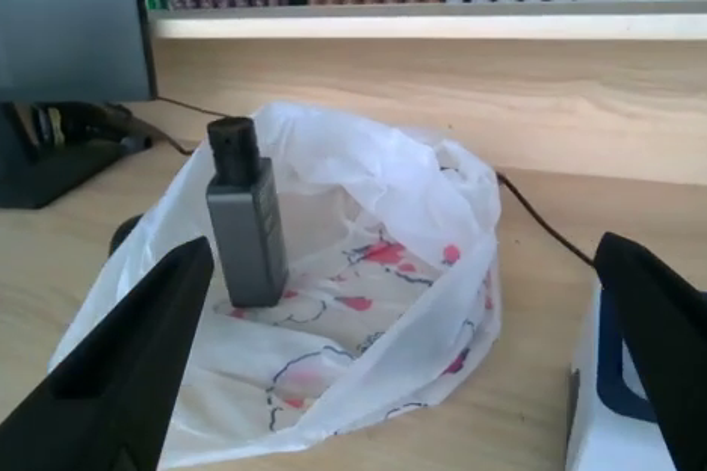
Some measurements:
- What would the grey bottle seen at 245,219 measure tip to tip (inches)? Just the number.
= 5.4
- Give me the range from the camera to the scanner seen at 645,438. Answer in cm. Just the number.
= 20.7
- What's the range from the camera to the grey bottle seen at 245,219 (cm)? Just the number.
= 33.9
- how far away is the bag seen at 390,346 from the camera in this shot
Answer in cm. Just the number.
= 29.3
